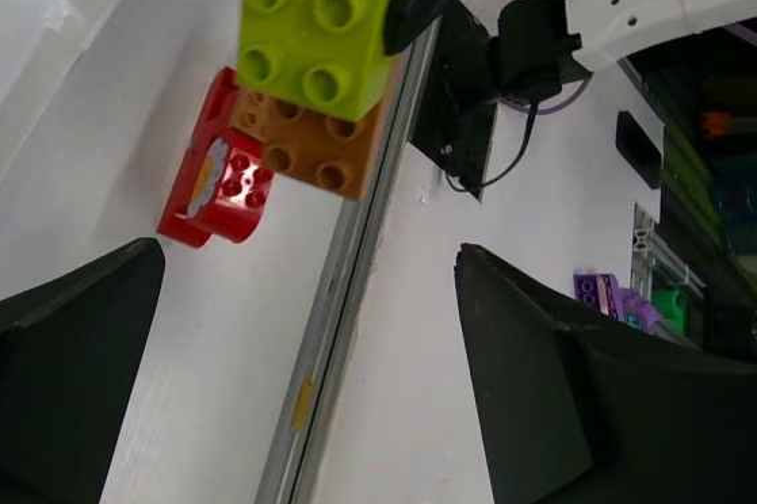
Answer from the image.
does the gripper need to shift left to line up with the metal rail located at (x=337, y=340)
no
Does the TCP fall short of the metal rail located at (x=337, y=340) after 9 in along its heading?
no
